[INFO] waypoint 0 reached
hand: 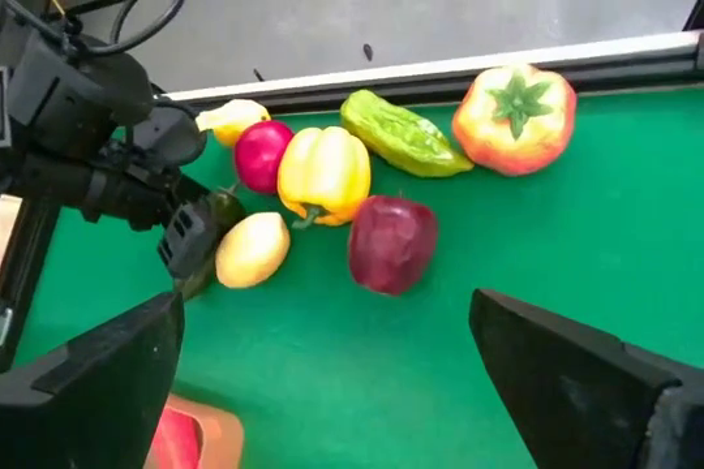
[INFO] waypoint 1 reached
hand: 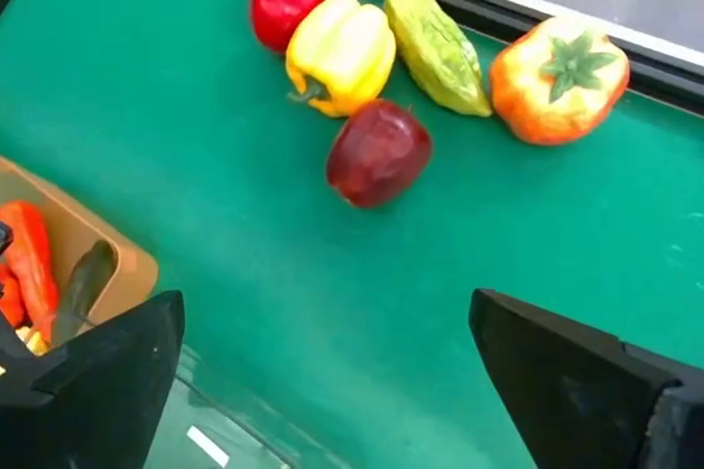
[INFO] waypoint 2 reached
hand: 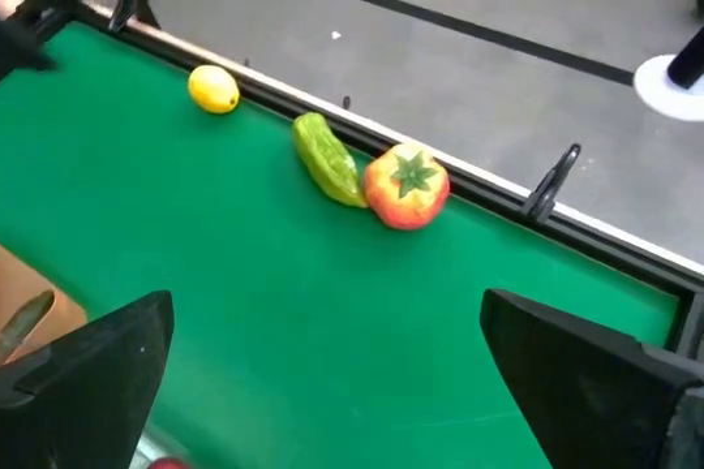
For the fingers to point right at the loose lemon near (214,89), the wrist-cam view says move up.
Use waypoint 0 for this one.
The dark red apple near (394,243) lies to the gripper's right.
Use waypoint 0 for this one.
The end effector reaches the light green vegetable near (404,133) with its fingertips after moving 7.8 centimetres to the right, 1.2 centimetres up and 26.0 centimetres forward.
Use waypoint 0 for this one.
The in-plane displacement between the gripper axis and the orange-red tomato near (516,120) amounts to 14.1 centimetres to the right and 2.8 centimetres up.
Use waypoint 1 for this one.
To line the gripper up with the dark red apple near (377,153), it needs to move 4.5 centimetres to the right.
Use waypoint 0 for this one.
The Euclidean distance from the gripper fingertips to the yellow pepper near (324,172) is 24.6 centimetres.
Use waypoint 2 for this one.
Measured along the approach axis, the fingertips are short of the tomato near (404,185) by 28.6 centimetres.
